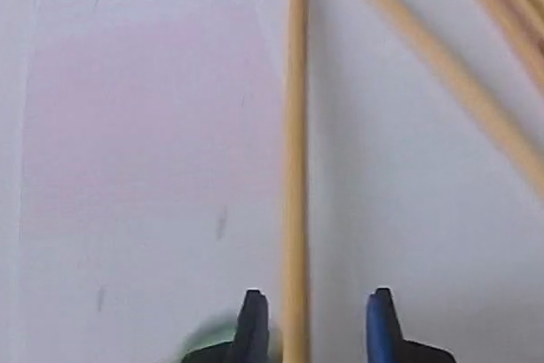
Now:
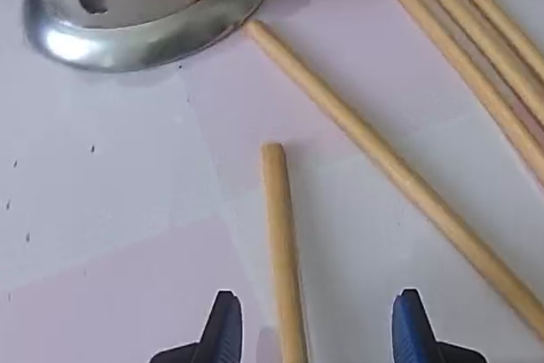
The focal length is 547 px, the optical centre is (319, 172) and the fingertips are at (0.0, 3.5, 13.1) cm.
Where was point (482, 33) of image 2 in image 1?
out of view
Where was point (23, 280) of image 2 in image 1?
[82, 38]
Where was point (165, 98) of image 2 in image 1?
out of view
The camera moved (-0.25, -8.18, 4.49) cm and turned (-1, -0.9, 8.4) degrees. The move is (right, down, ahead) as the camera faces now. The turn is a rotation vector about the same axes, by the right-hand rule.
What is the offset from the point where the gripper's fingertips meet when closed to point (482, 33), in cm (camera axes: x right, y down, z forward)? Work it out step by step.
Match in image 1: out of view, so can't triangulate
Depth by eye ≈ 20.3 cm
Right of the camera ≈ 6.4 cm
Down from the camera ≈ -5.5 cm
From the fingertips = (right, down, depth) - fingertips = (6.4, -5.5, 20.3) - (0.0, 3.5, 13.1) = (6.4, -9.0, 7.2) cm
Would closing now pinch that exact spot? no
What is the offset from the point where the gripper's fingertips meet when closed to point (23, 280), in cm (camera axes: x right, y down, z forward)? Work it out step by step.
Match in image 1: (82, 38)
Lens distortion: too large to triangulate
Depth by eye ≈ 15.8 cm
Right of the camera ≈ -9.7 cm
Down from the camera ≈ 3.5 cm
From the fingertips = (right, down, depth) - fingertips = (-9.7, 3.5, 15.8) - (0.0, 3.5, 13.1) = (-9.7, 0.0, 2.7) cm
Would closing now pinch that exact spot? no
